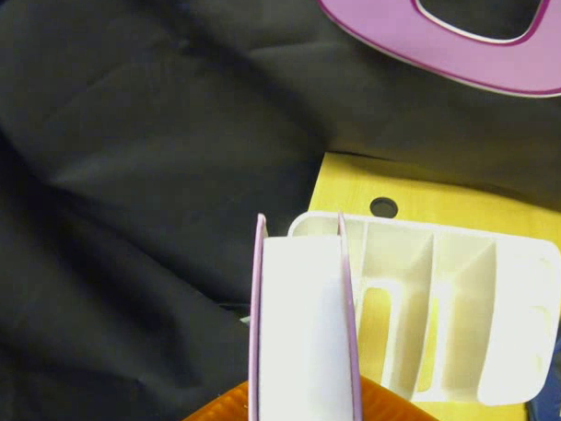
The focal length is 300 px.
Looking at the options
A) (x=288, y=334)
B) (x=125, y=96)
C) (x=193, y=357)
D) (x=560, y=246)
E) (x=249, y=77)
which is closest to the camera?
(x=288, y=334)

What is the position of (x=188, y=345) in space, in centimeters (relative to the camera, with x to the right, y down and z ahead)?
(-22.6, 35.1, 60.2)

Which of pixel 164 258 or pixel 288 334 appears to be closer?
pixel 288 334

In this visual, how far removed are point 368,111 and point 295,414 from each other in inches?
16.16

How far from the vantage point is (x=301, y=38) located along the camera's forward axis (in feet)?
0.909

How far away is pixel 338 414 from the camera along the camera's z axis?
0.074m

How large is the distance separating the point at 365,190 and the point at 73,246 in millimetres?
547

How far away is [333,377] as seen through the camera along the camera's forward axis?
84mm

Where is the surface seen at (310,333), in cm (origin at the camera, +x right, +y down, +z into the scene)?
(1.1, 5.0, 9.7)

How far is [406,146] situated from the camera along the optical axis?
0.445 m

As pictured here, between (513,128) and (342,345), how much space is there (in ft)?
1.306

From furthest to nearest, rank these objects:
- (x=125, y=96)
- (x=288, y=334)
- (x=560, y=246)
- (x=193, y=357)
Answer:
(x=193, y=357) → (x=560, y=246) → (x=125, y=96) → (x=288, y=334)

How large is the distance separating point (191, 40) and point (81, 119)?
159 millimetres

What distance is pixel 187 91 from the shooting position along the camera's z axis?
1.147 ft

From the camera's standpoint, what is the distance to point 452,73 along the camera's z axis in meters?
0.245

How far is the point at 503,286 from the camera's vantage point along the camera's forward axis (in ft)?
0.854

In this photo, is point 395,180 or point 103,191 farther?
point 395,180

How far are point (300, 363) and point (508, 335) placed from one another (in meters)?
0.305

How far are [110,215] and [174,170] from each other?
128 millimetres

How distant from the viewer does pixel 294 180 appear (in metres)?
0.639

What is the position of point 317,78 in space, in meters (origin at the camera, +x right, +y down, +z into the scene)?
(0.042, -0.193, 0.342)

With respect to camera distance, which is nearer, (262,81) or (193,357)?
(262,81)

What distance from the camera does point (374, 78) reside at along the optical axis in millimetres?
316
